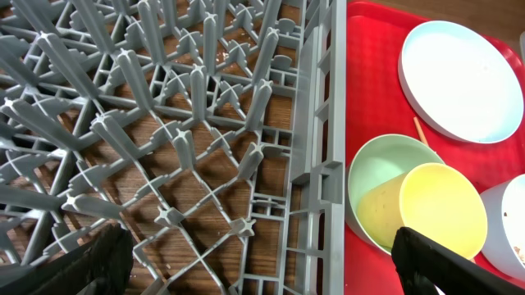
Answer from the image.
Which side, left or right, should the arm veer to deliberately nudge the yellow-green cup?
Right
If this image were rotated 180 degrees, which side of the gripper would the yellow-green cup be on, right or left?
Left
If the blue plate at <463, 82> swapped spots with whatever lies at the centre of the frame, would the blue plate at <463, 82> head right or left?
Left
